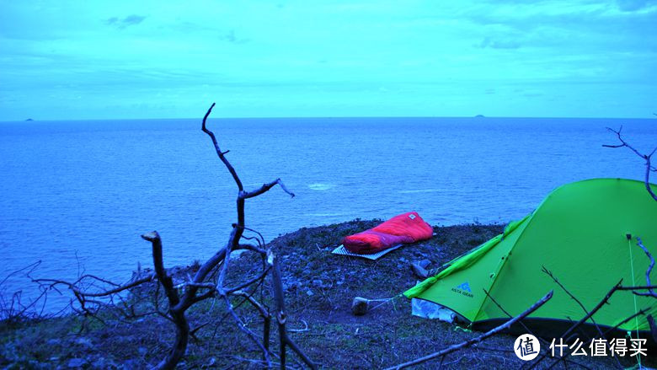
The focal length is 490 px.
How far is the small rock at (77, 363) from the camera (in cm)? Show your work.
Endpoints: (67, 363), (86, 363)
Actual size ≈ 19.1 cm
Apparent size = 86 - 67 = 19 px
Distance from the camera = focal length * actual size / apparent size = 490 * 19.1 / 19 = 492.6 cm
